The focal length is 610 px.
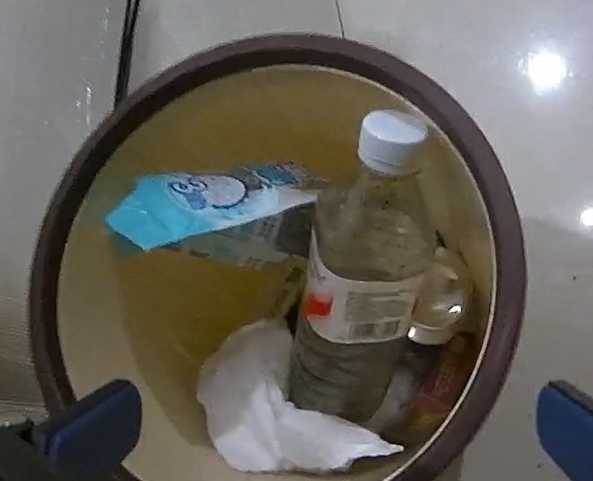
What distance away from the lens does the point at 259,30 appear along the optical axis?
2.118 feet

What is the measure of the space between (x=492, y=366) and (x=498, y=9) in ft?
1.486

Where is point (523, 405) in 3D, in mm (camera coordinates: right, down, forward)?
(182, 135, 461)

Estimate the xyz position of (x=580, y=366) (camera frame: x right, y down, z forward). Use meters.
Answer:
(0.229, 0.104, 0.454)

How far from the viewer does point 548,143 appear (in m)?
0.513

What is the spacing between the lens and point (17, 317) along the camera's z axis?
448 millimetres

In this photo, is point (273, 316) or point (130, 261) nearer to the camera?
point (130, 261)

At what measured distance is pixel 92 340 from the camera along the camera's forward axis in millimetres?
335

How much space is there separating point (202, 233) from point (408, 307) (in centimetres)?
12.0

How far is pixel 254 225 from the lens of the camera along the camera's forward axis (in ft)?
1.125

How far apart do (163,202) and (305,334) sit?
0.114m

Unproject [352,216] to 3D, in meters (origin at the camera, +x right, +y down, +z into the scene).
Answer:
(0.028, -0.012, 0.314)

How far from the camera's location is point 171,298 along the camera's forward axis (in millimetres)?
414

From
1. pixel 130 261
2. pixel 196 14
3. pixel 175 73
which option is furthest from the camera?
pixel 196 14

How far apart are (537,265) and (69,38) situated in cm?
49.1

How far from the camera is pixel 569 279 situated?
47.6 cm

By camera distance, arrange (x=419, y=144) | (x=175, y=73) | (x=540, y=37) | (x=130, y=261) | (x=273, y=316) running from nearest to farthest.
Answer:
(x=419, y=144) → (x=175, y=73) → (x=130, y=261) → (x=273, y=316) → (x=540, y=37)

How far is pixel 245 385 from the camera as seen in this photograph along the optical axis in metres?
0.391

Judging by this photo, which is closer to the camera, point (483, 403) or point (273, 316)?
point (483, 403)

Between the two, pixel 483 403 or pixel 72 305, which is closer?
pixel 483 403

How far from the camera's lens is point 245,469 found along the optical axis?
0.352 m

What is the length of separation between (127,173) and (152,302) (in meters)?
0.096

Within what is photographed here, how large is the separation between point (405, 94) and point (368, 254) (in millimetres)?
84
